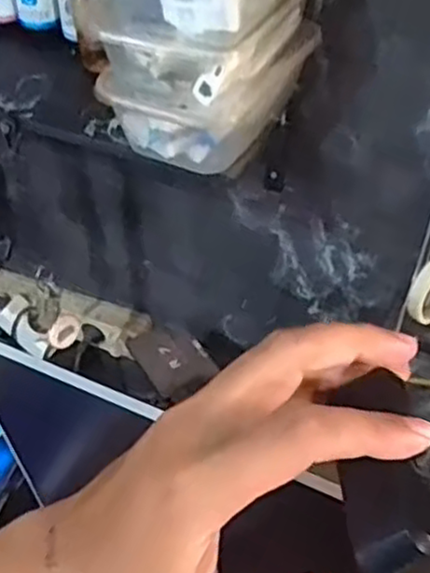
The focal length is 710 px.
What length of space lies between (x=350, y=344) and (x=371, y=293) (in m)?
0.502

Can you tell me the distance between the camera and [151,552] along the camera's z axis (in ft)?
0.789

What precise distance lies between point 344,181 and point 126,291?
361mm

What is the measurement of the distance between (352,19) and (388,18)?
0.029m

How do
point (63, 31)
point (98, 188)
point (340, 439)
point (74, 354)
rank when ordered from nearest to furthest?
1. point (340, 439)
2. point (63, 31)
3. point (98, 188)
4. point (74, 354)

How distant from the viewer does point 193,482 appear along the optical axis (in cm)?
23.6

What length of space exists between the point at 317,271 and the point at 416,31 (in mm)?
263

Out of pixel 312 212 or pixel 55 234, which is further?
pixel 55 234

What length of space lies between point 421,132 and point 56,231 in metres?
0.464

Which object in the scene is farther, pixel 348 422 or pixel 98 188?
pixel 98 188

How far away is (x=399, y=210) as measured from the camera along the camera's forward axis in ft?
2.251

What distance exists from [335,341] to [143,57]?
0.320 meters

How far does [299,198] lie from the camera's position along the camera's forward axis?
2.398 ft

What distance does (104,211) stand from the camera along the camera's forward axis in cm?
86.1

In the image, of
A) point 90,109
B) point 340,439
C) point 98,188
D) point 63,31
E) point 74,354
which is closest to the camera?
point 340,439

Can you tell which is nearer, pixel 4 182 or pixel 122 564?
pixel 122 564

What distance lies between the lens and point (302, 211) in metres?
0.737

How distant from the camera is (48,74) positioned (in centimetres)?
65.5

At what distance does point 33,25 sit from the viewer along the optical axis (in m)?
0.695

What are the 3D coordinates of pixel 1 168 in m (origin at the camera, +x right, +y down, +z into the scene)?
(-0.192, -0.105, 0.652)

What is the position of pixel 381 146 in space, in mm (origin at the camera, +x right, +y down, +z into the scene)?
(147, -122, 658)

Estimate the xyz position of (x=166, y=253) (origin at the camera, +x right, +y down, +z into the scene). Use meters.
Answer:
(-0.060, -0.039, 0.886)

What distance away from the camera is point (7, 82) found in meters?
0.650
